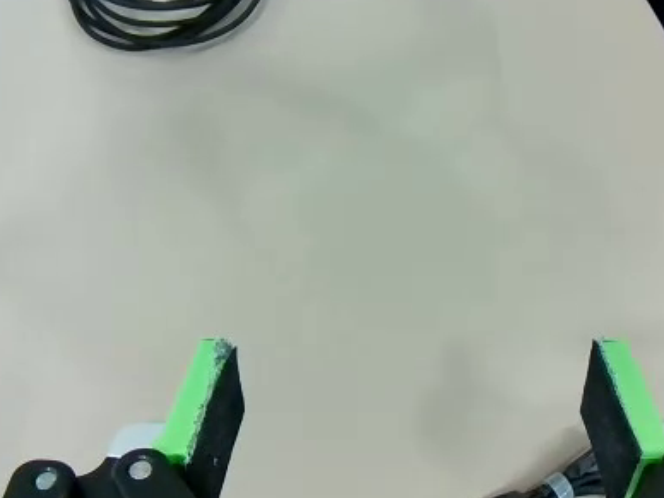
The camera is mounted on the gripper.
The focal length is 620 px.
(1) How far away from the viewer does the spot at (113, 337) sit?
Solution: approximately 0.349m
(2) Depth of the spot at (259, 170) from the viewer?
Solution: approximately 0.369m
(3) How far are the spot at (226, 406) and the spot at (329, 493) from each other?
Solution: approximately 0.245m
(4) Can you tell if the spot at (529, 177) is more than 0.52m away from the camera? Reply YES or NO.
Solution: NO
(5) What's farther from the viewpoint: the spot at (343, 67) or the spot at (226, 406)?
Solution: the spot at (343, 67)
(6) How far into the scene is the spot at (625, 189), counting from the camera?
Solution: approximately 0.383m
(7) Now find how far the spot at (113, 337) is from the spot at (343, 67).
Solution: approximately 0.220m
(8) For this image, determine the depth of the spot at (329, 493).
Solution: approximately 0.344m
